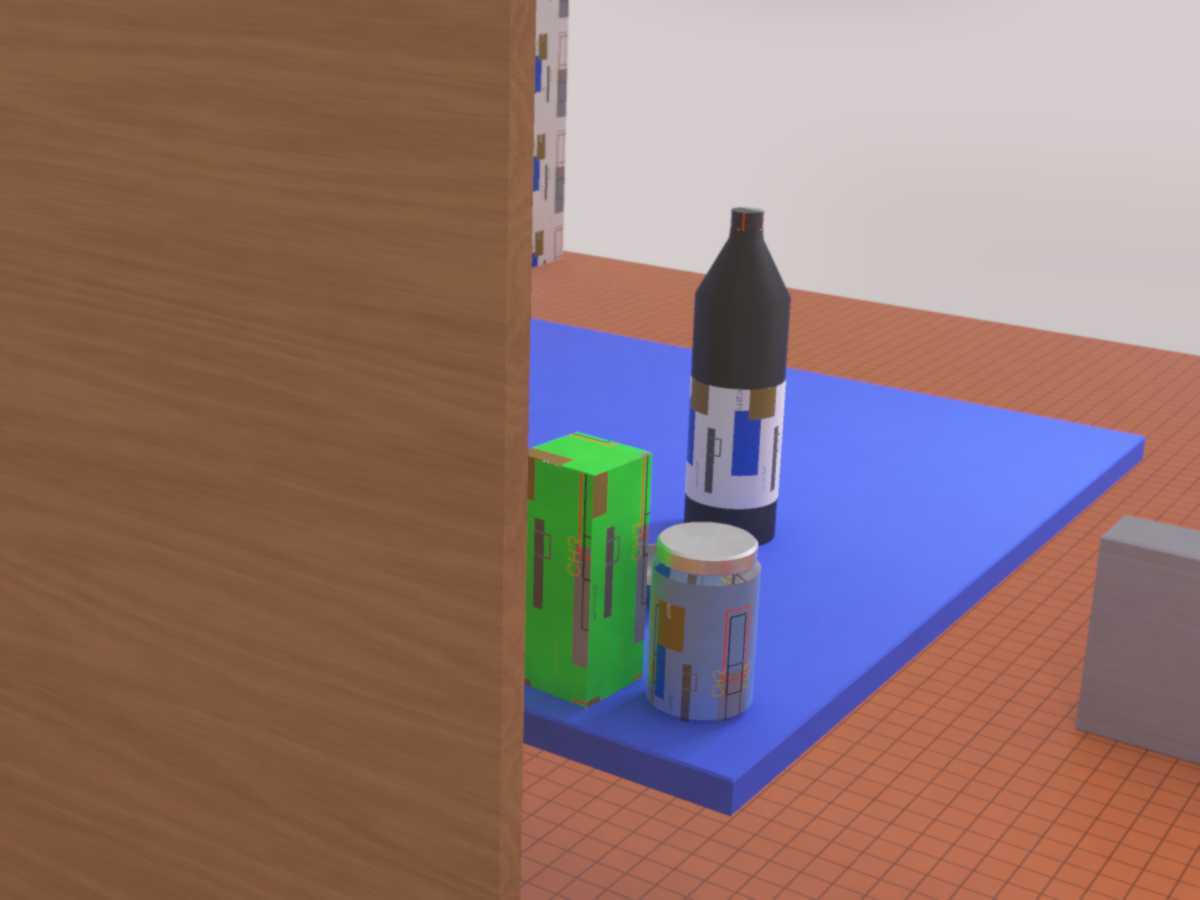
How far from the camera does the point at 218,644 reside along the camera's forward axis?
0.981 meters

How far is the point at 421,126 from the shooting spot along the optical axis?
31.61 inches

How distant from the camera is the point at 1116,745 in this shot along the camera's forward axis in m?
2.980

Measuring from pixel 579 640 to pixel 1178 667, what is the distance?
76.92 inches

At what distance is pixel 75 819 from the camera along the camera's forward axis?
110.6cm

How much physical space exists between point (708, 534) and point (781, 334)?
341mm

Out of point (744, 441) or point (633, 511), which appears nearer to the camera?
point (633, 511)

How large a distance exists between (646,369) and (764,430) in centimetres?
62.5

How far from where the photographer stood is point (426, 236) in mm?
818

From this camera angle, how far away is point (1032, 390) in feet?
16.889

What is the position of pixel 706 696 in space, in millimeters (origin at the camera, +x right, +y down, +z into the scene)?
(78, 180, 1222)

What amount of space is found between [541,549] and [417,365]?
419 millimetres

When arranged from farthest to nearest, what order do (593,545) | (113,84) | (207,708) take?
(593,545), (207,708), (113,84)

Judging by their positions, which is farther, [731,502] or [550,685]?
[731,502]

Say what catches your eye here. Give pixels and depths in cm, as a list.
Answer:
- box (586, 567): 121.8 cm
- jar (703, 622): 120.3 cm

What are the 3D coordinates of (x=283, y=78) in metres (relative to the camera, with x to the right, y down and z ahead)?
(-0.159, -0.187, 0.844)

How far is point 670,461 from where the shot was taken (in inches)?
71.03

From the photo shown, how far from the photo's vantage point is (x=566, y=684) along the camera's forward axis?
49.54 inches
